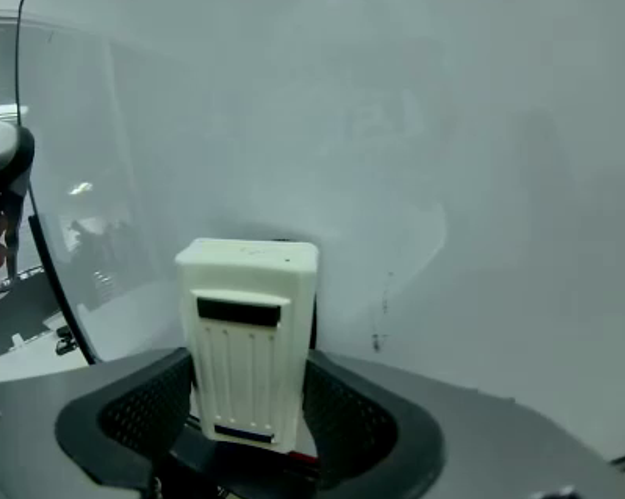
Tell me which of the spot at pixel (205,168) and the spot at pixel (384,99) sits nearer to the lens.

spot at pixel (384,99)

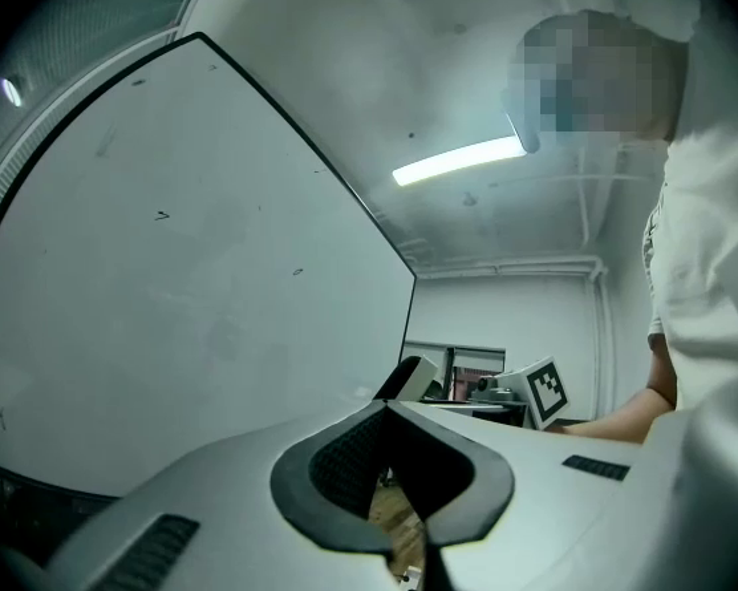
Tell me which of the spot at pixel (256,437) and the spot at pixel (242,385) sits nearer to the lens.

spot at pixel (256,437)

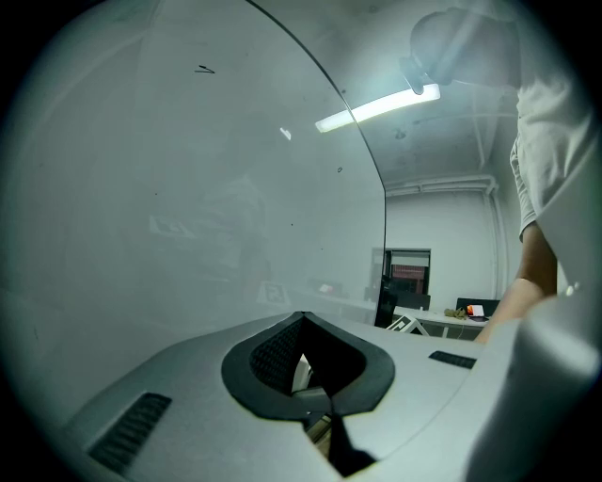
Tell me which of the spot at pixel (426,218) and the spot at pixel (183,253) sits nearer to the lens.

spot at pixel (183,253)

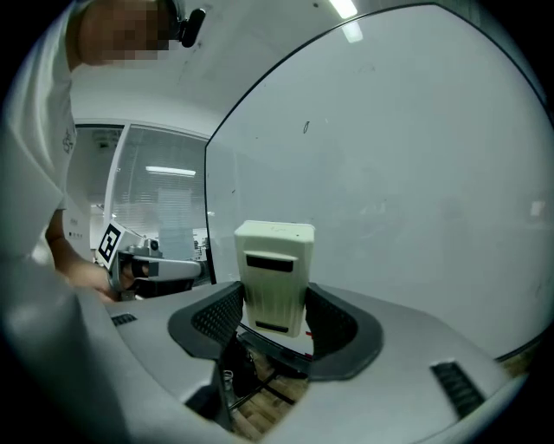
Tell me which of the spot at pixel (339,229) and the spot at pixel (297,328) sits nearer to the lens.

spot at pixel (297,328)

